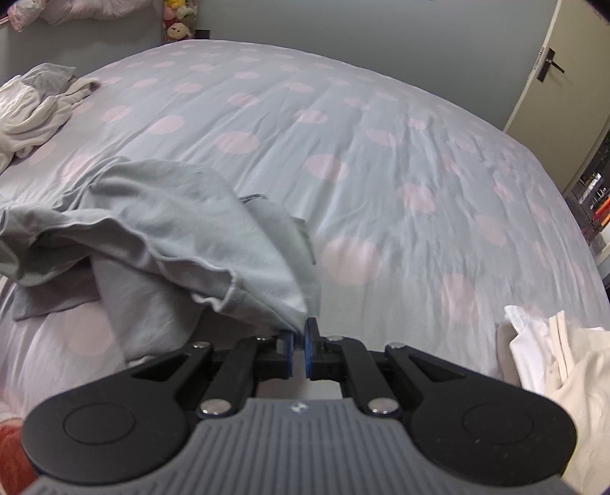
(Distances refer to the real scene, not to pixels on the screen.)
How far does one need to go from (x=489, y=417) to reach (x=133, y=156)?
1.518 ft

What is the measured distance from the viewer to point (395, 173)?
433 mm

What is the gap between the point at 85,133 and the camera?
382 mm

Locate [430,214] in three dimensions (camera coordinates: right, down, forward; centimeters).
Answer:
(18.7, -6.1, 38.3)

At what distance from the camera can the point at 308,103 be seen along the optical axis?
551 millimetres

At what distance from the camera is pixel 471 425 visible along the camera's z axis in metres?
0.045

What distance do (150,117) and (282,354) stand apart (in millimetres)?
522

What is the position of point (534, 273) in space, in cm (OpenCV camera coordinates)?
(38.7, 3.0, 35.6)

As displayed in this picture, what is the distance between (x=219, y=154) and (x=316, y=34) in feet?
5.462

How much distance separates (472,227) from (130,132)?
585 mm

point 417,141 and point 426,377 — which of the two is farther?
point 417,141

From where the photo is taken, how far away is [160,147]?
37.2 centimetres

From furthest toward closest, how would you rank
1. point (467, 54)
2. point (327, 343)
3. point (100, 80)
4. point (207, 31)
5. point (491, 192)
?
point (207, 31) > point (467, 54) > point (100, 80) > point (491, 192) > point (327, 343)

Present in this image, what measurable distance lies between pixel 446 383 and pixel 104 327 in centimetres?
24.2

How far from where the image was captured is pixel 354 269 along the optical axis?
0.994 feet

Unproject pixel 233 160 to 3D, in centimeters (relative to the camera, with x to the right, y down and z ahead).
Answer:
(-9.7, -13.6, 38.1)

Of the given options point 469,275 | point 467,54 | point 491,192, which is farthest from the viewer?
point 467,54

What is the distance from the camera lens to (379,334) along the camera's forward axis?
0.259m

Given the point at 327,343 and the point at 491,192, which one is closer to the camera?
the point at 327,343

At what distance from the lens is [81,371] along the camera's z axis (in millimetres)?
175

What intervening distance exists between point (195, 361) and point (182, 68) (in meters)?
0.848

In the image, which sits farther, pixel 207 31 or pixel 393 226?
pixel 207 31

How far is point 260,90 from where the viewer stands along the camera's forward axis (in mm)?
564
